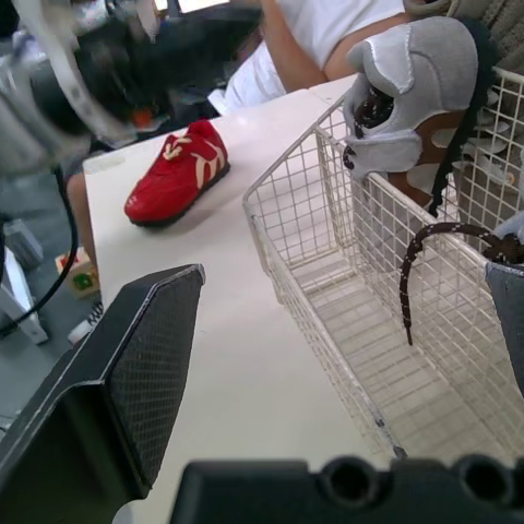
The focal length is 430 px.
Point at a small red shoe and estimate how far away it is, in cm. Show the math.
Location: (190, 164)
Edges: (157, 158), (197, 199)
Span in pixels = √((197 − 157)² + (199 − 158)²) = 57 px
Physical span ≈ 6.9 cm
Depth = focal length × physical span ÷ span in pixels = 430 × 6.9 ÷ 57 = 52.1 cm
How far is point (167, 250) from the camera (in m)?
0.48
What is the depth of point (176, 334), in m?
0.08
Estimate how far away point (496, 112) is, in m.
0.23
